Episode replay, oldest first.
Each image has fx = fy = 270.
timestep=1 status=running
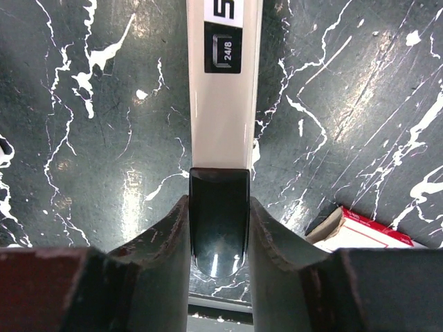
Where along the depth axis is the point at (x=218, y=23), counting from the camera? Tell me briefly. 10.4 cm or so.
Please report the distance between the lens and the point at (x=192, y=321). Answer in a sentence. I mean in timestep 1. That's 30.4 cm.
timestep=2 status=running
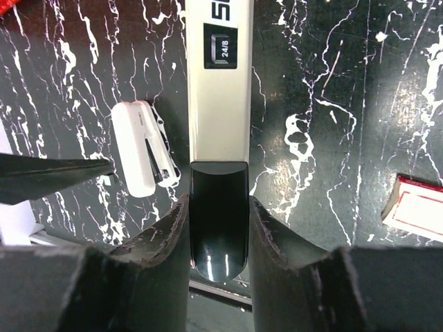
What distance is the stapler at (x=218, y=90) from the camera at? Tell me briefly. About 12.8 cm.
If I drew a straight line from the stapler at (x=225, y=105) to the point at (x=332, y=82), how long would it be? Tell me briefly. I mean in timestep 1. Straight line: 6.1 cm.
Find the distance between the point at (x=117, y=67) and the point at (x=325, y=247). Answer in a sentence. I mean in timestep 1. My estimate is 18.1 cm.
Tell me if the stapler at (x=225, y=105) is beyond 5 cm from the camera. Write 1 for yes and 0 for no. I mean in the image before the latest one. 1
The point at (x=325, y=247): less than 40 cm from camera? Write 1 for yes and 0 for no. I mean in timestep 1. 1
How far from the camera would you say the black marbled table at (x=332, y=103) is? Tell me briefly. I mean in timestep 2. Somewhere near 22.4 cm.
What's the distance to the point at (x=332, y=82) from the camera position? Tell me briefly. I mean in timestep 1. Roughly 13.9 cm from the viewpoint.
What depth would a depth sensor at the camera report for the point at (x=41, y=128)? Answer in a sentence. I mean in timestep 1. I'd estimate 16.3 cm.
